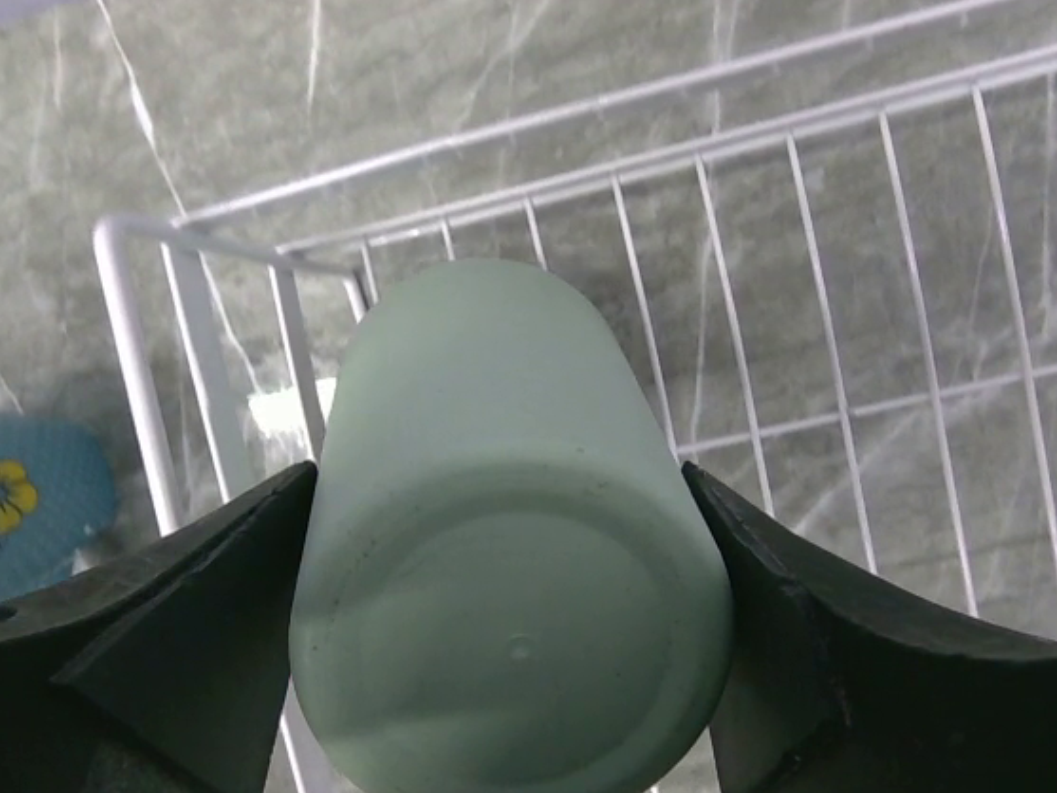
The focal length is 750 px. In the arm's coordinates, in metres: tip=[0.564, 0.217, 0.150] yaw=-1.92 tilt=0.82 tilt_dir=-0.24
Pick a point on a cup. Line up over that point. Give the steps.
Cup: pixel (509, 551)
Spot straight below the gripper: (495, 486)
Gap right in the image ≈ 0.010 m
Gap up in the image ≈ 0.002 m
Image right, in the arm's axes = (cos(yaw), sin(yaw)) = (cos(-1.92), sin(-1.92)) = (-0.342, -0.940)
Image up, in the arm's axes = (-sin(yaw), cos(yaw)) = (0.940, -0.342)
Move = gap right × image right + gap up × image up = 0.010 × (-0.342, -0.940) + 0.002 × (0.940, -0.342) = (-0.002, -0.010) m
Target = tip + move = (0.564, 0.217) + (-0.002, -0.010) = (0.562, 0.207) m
Length of the move = √((-0.002)² + (-0.010)²) = 0.010 m
Already lined up (within 0.02 m)? 0.010 < 0.02, so yes
